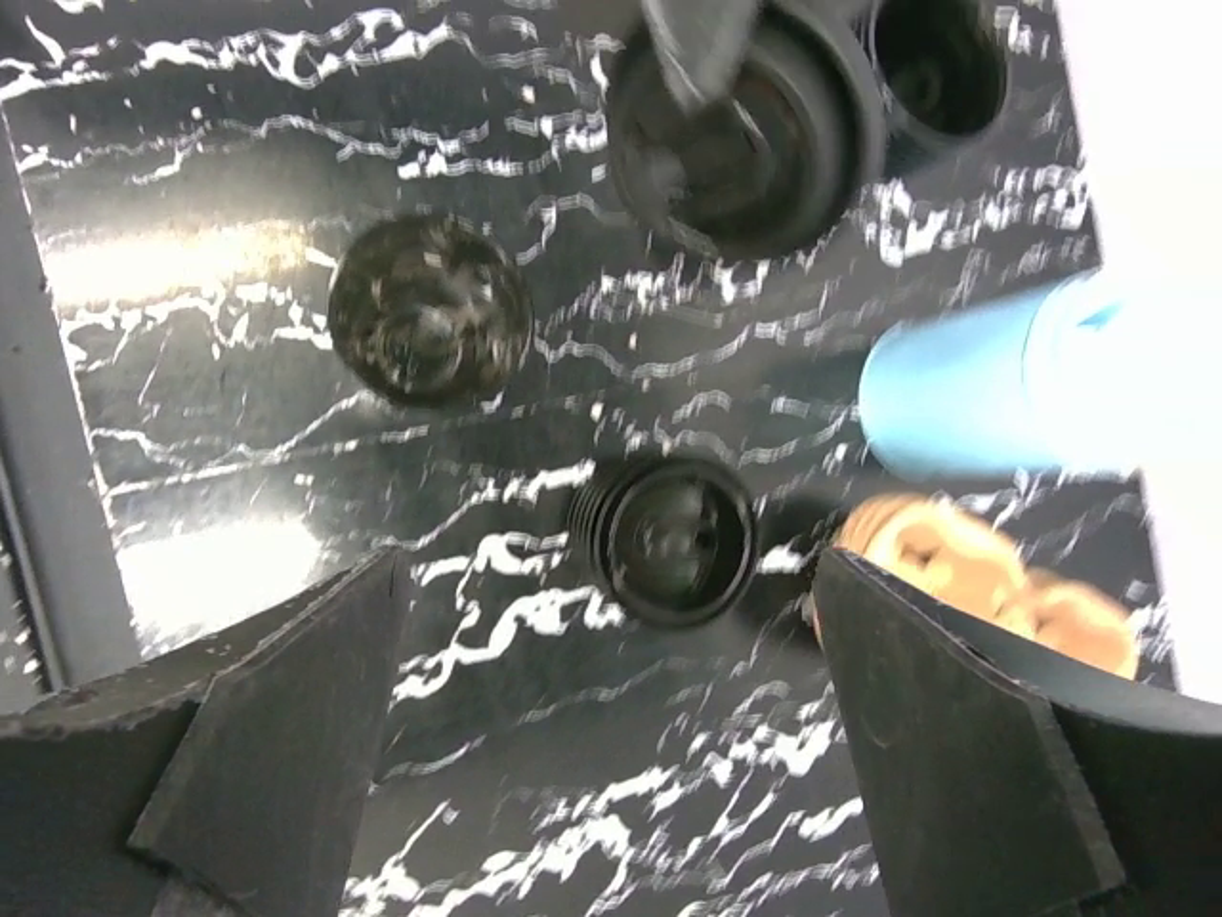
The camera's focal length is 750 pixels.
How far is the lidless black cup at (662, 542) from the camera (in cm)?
37.5
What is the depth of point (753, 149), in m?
0.217
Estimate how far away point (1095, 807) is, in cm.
6.2
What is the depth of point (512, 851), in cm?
42.4
